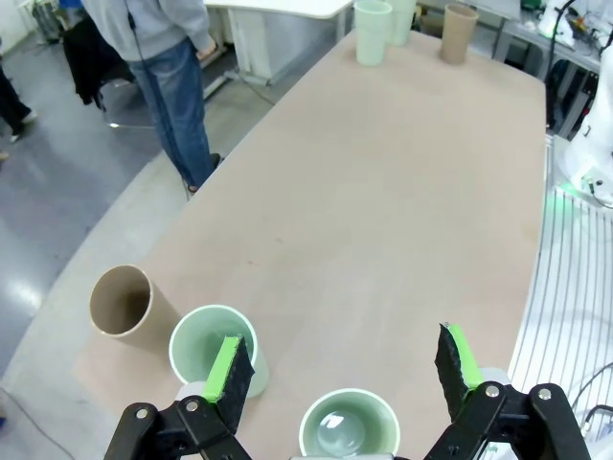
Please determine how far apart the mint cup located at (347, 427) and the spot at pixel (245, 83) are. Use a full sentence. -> Measured in 3D, the distance from the mint cup located at (347, 427) to the spot at pixel (245, 83) is 95.3 inches.
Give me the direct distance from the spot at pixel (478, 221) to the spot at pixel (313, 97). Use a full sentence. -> The real-world distance between the spot at pixel (478, 221) and the spot at pixel (313, 97) is approximately 17.8 inches.
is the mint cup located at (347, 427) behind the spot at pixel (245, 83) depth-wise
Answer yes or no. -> No.
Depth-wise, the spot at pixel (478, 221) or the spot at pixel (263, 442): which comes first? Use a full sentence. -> Checking the spot at pixel (478, 221) against the spot at pixel (263, 442), the one with less depth is the spot at pixel (263, 442).
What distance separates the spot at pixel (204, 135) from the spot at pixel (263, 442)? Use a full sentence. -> The real-world distance between the spot at pixel (204, 135) and the spot at pixel (263, 442) is approximately 52.2 inches.
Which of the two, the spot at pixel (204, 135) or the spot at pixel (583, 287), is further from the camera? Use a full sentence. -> As for the spot at pixel (204, 135) and the spot at pixel (583, 287), the farther away is the spot at pixel (204, 135).
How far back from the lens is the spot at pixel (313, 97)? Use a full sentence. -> From where the picture was taken, the spot at pixel (313, 97) is about 29.1 inches away.
